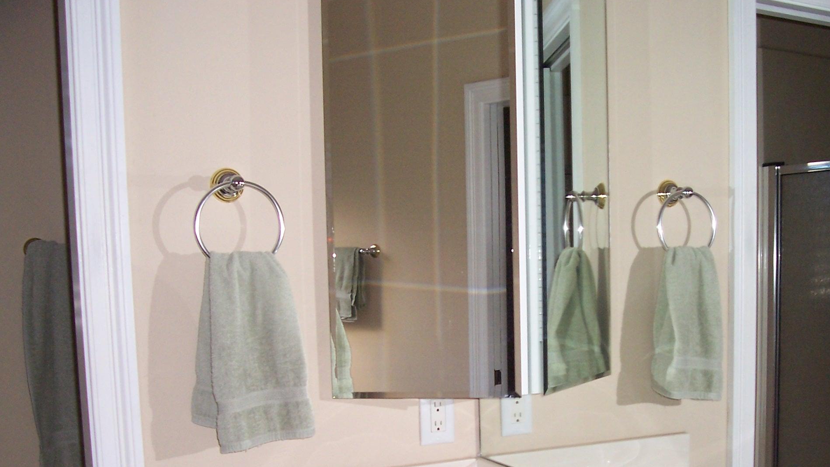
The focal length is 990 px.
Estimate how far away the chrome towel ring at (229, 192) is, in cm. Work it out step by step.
Endpoints: (193, 219), (284, 219)
Physical size ≈ 16.3 cm
Apparent size = 284 − 193 = 91 px
Depth = focal length × physical size / apparent size = 990 × 16.3 / 91 = 177.3 cm
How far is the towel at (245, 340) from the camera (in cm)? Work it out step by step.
Endpoints: (229, 253), (257, 447)
Physical size ≈ 35.2 cm
Apparent size = √((257 − 229)² + (447 − 253)²) = 196 px
Depth = focal length × physical size / apparent size = 990 × 35.2 / 196 = 177.8 cm
